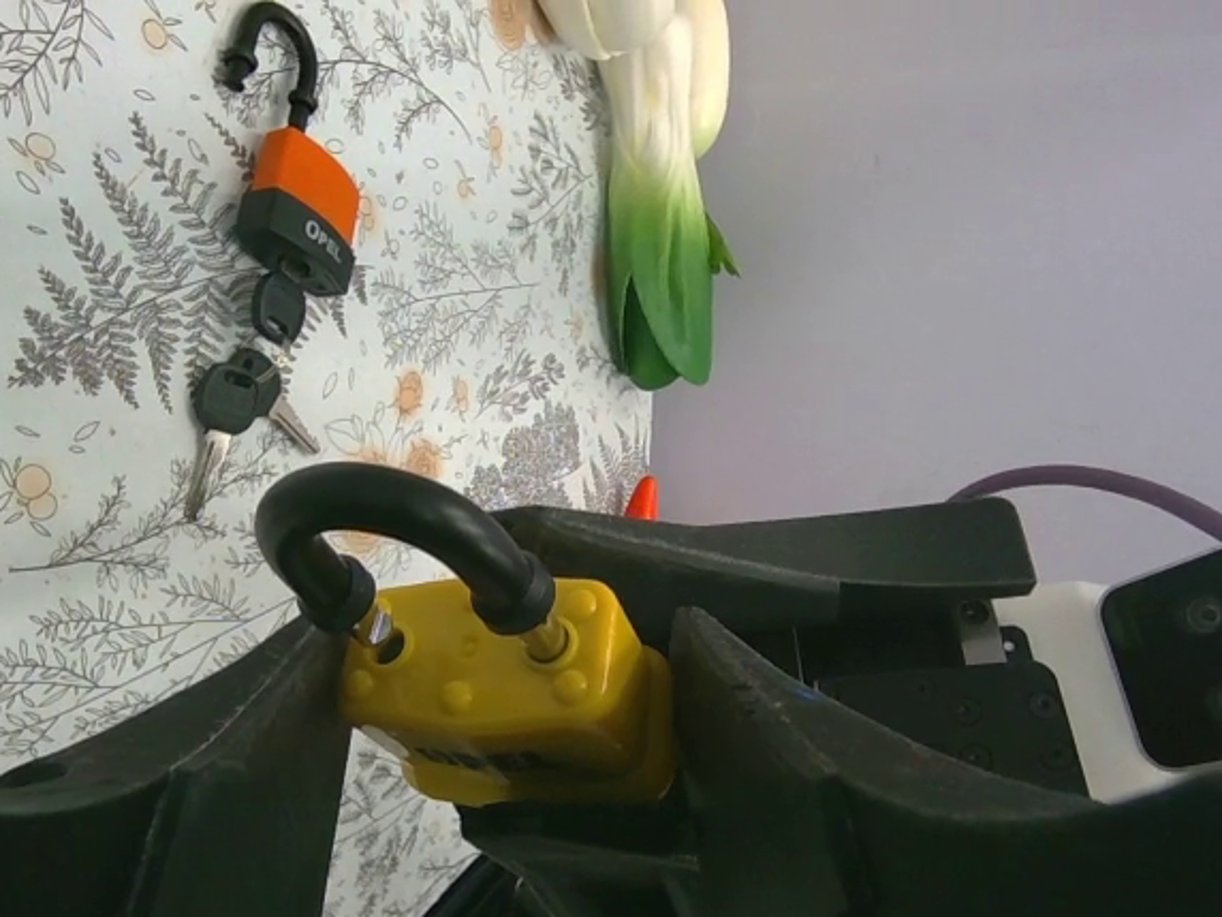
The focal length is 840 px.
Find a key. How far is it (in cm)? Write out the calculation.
Position in the image: (278, 300)
Opposite edges: (252, 294), (304, 320)
Apparent size = sqrt((304 - 252)^2 + (320 - 294)^2) = 58 px
True size: about 2.0 cm
Depth = focal length * true size / apparent size = 840 * 2.0 / 58 = 29.0 cm
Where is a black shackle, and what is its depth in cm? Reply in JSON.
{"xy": [406, 507], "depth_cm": 9.1}
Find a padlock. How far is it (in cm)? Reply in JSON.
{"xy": [298, 208], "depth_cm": 28.0}
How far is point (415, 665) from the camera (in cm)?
12.2
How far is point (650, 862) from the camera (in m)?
0.130
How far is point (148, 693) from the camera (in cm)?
27.6
